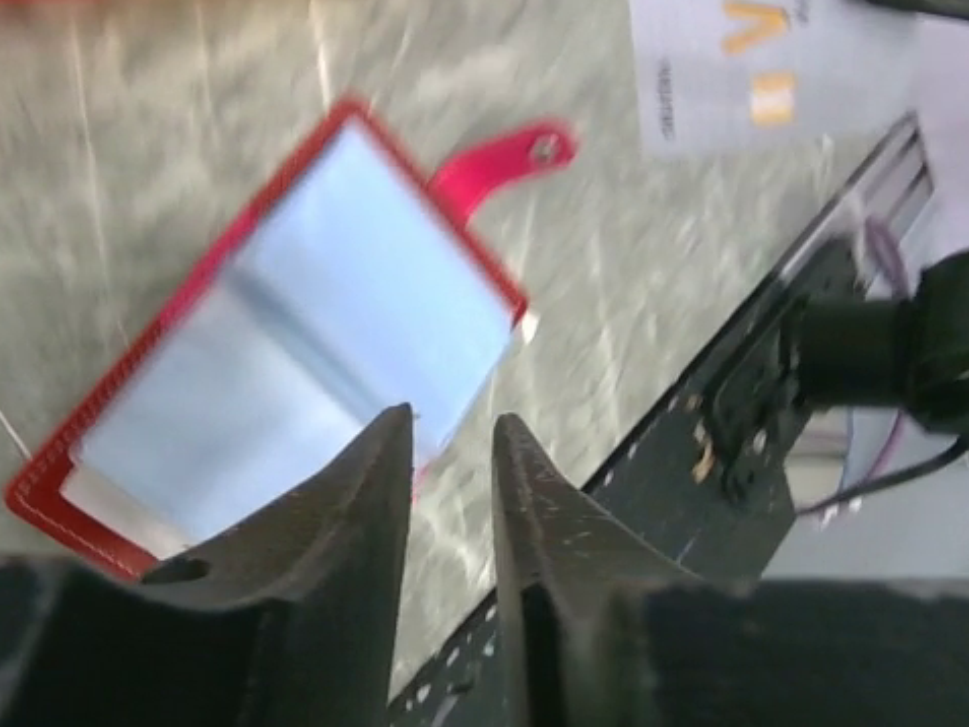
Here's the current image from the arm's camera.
Q1. To get the white VIP credit card over to the card holder @ (348, 299), would it have to go right or left in the image?
A1. left

Q2. The white VIP credit card stays where it is. Does the card holder @ (348, 299) need to move up or down in the image to get there?
A2. up

Q3. If the robot picked up the white VIP credit card and set it down at the card holder @ (348, 299), would the object move farther from the camera or closer to the camera?
A3. farther

